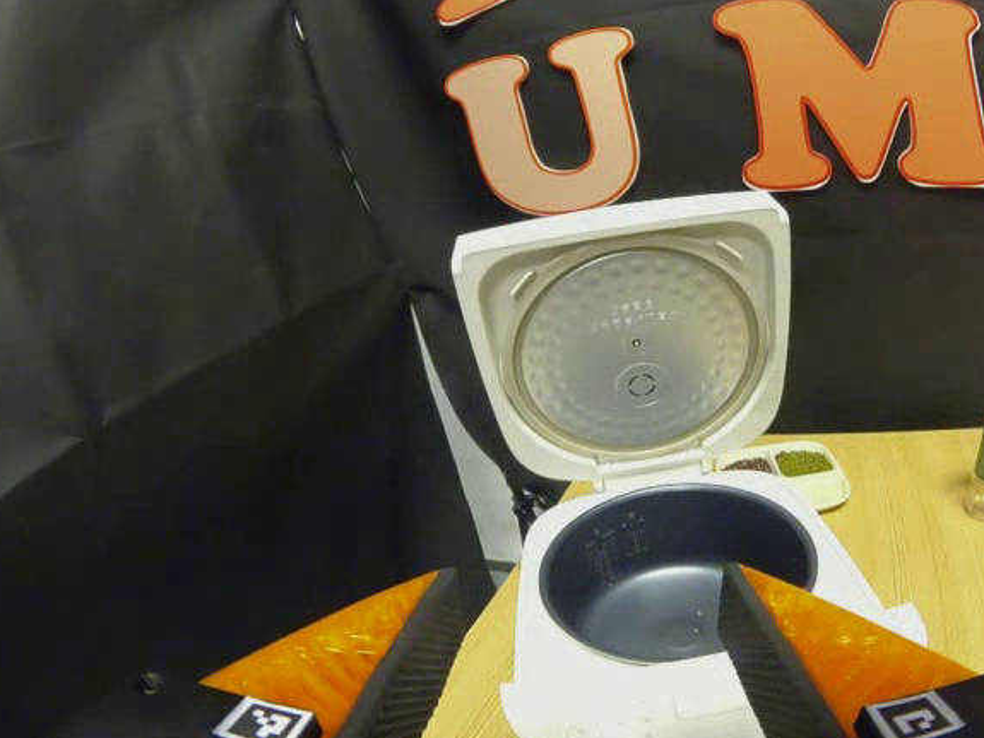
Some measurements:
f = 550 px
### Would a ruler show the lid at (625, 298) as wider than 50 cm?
no

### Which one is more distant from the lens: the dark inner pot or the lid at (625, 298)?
the dark inner pot

